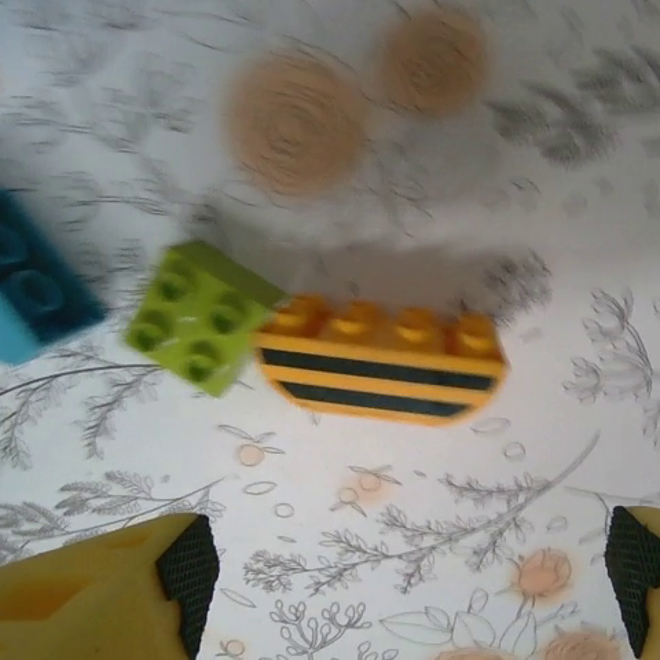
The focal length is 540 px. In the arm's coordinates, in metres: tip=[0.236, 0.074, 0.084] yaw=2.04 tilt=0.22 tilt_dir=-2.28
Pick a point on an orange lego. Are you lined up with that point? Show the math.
Orange lego: pixel (418, 367)
Where the gripper would land: (423, 431)
Offset right in the picture ≈ 0.000 m
Offset up in the picture ≈ 0.017 m
Picture right, in the arm's axes = (cos(yaw), sin(yaw)) = (cos(2.04), sin(2.04)) = (-0.452, 0.892)
Picture up, in the arm's axes = (-sin(yaw), cos(yaw)) = (-0.892, -0.452)
Move = offset right × picture right + offset up × picture up = 0.000 × (-0.452, 0.892) + 0.017 × (-0.892, -0.452) = (-0.015, -0.008) m
Goal = tip + move = (0.236, 0.074) + (-0.015, -0.008) = (0.221, 0.066) m
Length of the move = √((-0.015)² + (-0.008)²) = 0.017 m
Lined up (within 0.02 m)? 0.017 < 0.02, so yes
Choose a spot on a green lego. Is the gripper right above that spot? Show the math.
Green lego: pixel (201, 310)
Where the gripper would land: (423, 431)
Offset right in the picture ≈ -0.059 m
Offset up in the picture ≈ 0.030 m
Picture right, in the arm's axes = (cos(yaw), sin(yaw)) = (cos(2.04), sin(2.04)) = (-0.452, 0.892)
Picture up, in the arm's axes = (-sin(yaw), cos(yaw)) = (-0.892, -0.452)
Move = offset right × picture right + offset up × picture up = -0.059 × (-0.452, 0.892) + 0.030 × (-0.892, -0.452) = (0.000, -0.066) m
Goal = tip + move = (0.236, 0.074) + (0.000, -0.066) = (0.236, 0.008) m
Length of the move = √(0.000² + (-0.066)²) = 0.066 m
Lined up (within 0.02 m)? 0.066 ≥ 0.02, so no
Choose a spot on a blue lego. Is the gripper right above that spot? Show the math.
Blue lego: pixel (26, 303)
Where the gripper would land: (423, 431)
Offset right in the picture ≈ -0.105 m
Offset up in the picture ≈ 0.032 m
Picture right, in the arm's axes = (cos(yaw), sin(yaw)) = (cos(2.04), sin(2.04)) = (-0.452, 0.892)
Picture up, in the arm's axes = (-sin(yaw), cos(yaw)) = (-0.892, -0.452)
Move = offset right × picture right + offset up × picture up = -0.105 × (-0.452, 0.892) + 0.032 × (-0.892, -0.452) = (0.019, -0.108) m
Goal = tip + move = (0.236, 0.074) + (0.019, -0.108) = (0.255, -0.034) m
Length of the move = √(0.019² + (-0.108)²) = 0.110 m
Lined up (within 0.02 m)? 0.110 ≥ 0.02, so no
